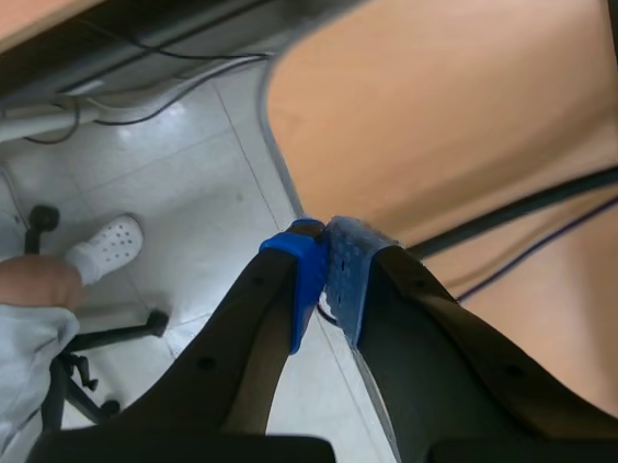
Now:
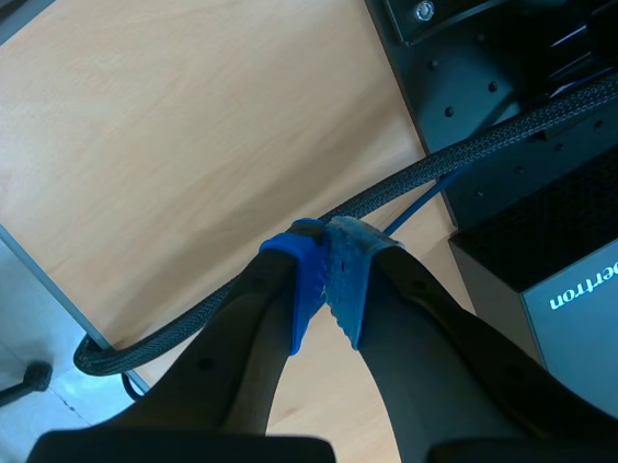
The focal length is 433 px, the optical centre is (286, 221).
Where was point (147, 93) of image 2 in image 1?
[415, 73]
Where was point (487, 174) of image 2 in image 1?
out of view
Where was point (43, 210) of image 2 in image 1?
[313, 150]
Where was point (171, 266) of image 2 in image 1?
[392, 213]
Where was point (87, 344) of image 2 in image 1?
hidden
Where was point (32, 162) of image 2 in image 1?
[317, 112]
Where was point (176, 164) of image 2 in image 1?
[421, 132]
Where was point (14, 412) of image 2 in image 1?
[130, 350]
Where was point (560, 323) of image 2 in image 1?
out of view
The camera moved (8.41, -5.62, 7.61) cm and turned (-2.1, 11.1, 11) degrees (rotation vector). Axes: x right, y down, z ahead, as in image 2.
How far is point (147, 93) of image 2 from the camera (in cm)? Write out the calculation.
Same point in image 1: (415, 73)
Lens distortion: small
With the camera's turn undone = (415, 73) rotated by (2.1, -11.1, -11) degrees = (298, 46)
Shift in x = 298 - 147 = 151 px
Pixels from centre = 298 - 286 = 12 px
Depth = (focal length * move right - pixels from centre * move ahead) / shift = (433 * 8.41 - 12 * 7.61) / 151 = (3641.53 - 91.32) / 151 = 3550.21 / 151 = 23.5 cm
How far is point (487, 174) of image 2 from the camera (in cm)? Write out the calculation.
Same point in image 1: out of view, so can't triangulate
Depth by eye ~ 27.7 cm
